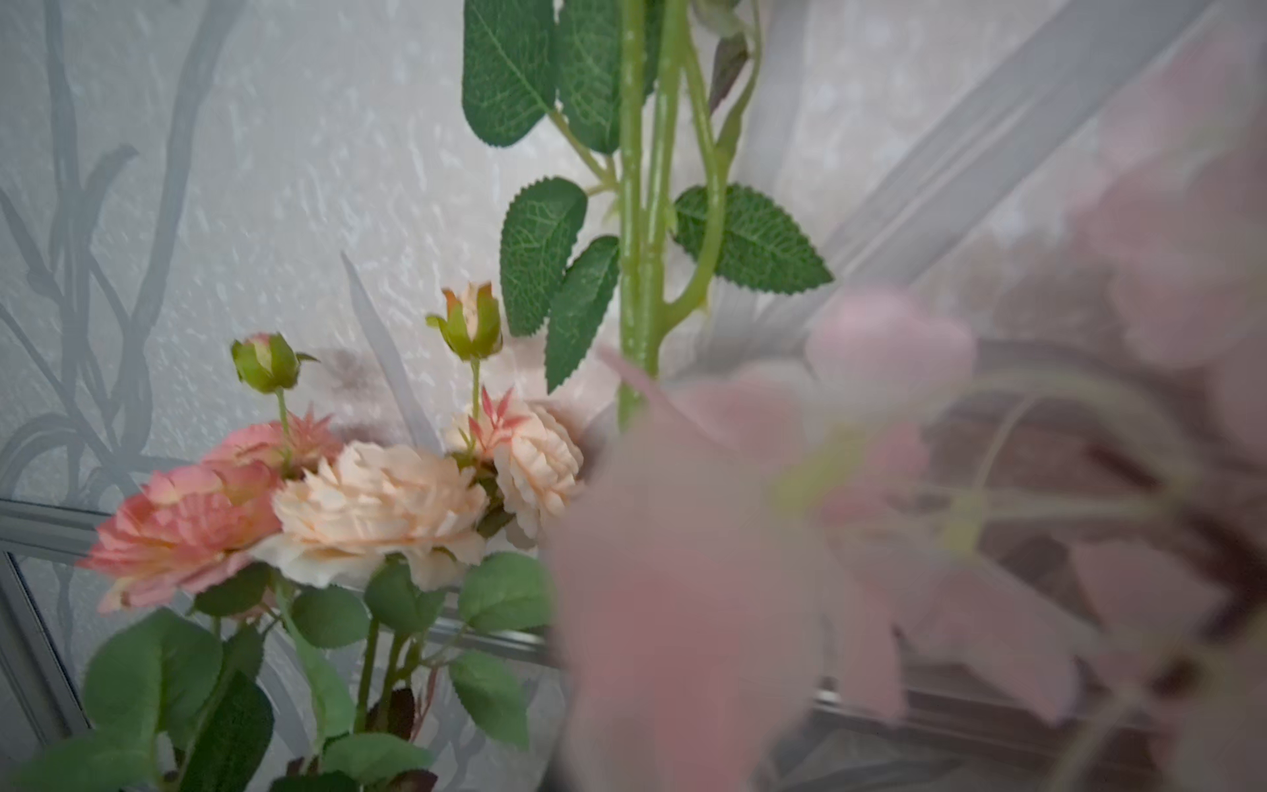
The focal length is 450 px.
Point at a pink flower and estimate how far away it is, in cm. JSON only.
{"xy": [178, 534], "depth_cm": 17.2}
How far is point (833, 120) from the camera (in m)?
0.187
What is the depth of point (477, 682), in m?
0.176
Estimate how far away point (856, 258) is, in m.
0.199
